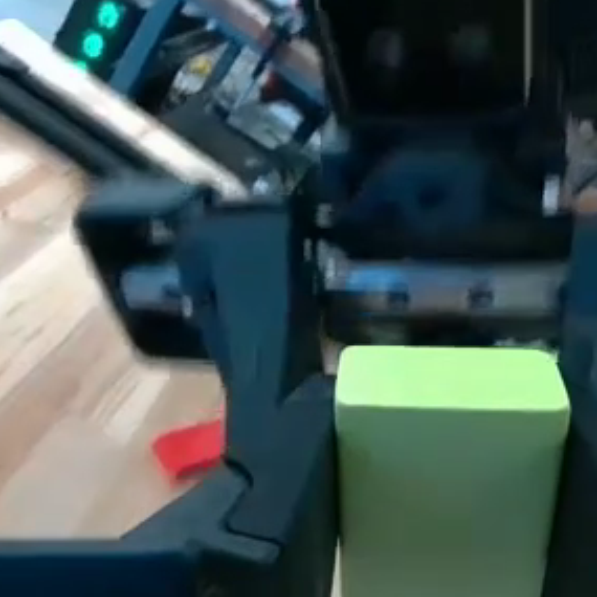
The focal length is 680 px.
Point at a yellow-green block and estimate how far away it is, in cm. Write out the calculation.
Location: (451, 419)
Edge pixels: (340, 504), (554, 504)
Size in pixels = 554 - 340 = 214 px
Physical size ≈ 2.8 cm
Depth = focal length * physical size / size in pixels = 680 * 2.8 / 214 = 8.9 cm
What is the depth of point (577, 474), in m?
0.083
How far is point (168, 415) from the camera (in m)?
0.482
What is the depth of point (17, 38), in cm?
72.7
